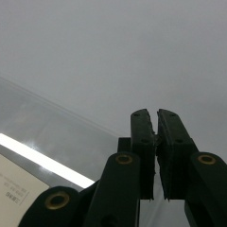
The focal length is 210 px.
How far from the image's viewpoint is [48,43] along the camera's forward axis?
0.666 ft

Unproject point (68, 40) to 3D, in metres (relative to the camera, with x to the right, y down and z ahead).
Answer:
(-0.042, -0.069, 0.201)

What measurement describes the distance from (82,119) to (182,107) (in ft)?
0.266

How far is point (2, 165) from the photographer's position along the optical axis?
16.7cm

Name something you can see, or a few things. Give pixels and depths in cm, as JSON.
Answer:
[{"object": "plate", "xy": [29, 123], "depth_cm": 17.6}]

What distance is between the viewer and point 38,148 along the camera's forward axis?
0.548 feet

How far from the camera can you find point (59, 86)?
0.185m

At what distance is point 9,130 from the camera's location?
0.176 metres

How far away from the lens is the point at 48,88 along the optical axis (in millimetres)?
185

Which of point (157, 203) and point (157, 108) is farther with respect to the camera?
point (157, 108)

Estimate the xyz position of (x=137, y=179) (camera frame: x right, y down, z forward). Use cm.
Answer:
(0.7, 2.0, 6.2)

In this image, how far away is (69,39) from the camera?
202mm

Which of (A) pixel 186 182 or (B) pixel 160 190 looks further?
(B) pixel 160 190

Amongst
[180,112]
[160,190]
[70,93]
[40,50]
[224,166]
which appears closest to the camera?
[224,166]

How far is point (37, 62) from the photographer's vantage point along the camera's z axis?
19.7cm

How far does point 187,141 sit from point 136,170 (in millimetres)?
25

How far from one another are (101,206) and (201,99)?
0.137 m

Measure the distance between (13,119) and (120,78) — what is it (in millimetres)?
96
